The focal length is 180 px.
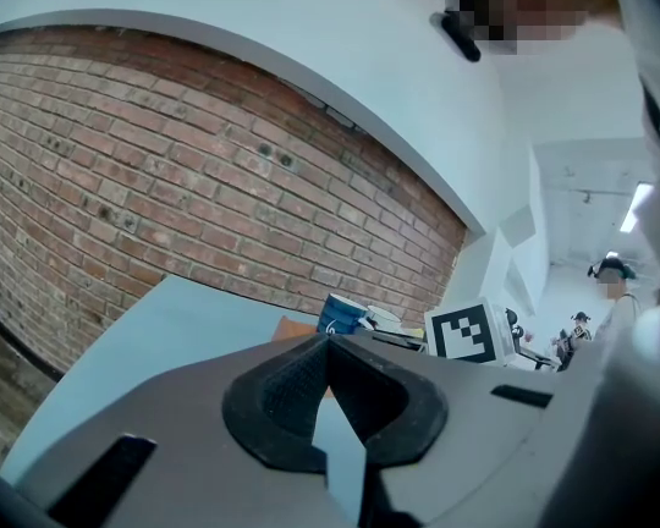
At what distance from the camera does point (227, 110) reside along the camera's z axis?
383 mm

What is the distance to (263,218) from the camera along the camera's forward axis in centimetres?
50.5

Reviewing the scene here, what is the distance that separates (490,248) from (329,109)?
3.368 ft

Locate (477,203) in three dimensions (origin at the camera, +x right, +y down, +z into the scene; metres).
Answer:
(0.721, -0.279, 0.738)

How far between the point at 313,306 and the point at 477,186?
3.050 ft

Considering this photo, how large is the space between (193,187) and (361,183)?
53.3cm

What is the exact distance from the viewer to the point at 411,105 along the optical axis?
18.69 inches

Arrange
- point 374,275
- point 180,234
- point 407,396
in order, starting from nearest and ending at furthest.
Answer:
point 407,396
point 180,234
point 374,275

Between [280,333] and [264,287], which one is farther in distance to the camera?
[264,287]

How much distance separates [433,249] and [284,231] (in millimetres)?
725

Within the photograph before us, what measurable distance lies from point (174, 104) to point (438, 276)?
129.9 cm

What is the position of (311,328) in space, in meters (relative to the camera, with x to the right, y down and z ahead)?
(-0.038, 0.134, 0.375)

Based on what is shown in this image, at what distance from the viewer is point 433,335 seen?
0.166 meters

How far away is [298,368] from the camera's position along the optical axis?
0.263 feet

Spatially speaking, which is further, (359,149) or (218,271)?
(359,149)

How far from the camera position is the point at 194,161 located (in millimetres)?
389

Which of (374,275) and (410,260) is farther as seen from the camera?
(410,260)

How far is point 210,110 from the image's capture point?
36.3 cm

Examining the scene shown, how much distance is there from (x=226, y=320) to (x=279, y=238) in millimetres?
274

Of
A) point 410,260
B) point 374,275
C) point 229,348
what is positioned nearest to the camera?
point 229,348

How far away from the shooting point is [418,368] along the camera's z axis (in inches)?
2.80

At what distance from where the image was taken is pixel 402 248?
760 mm

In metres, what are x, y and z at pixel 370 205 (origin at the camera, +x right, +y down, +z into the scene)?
(0.152, -0.211, 0.648)
